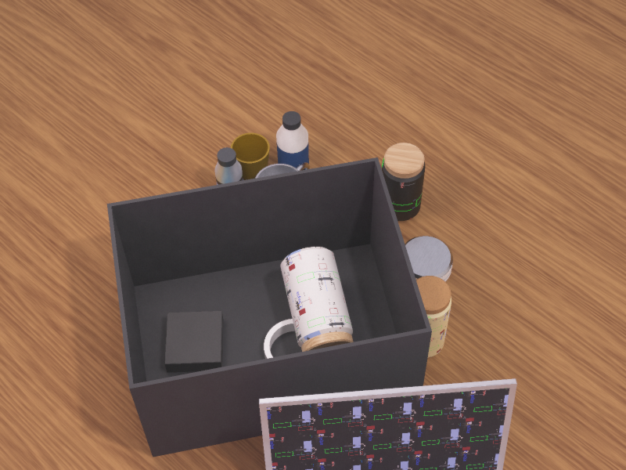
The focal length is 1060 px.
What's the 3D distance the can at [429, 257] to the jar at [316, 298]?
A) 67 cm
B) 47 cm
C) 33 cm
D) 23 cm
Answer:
D
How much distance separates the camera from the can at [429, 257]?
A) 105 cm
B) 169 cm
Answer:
B
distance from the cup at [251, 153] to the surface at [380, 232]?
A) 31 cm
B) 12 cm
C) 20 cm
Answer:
A
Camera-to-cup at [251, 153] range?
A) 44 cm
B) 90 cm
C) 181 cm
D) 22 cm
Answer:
C
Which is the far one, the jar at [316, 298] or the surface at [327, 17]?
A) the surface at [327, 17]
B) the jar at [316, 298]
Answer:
A
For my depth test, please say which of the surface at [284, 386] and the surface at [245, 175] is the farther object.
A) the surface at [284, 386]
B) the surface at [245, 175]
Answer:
B
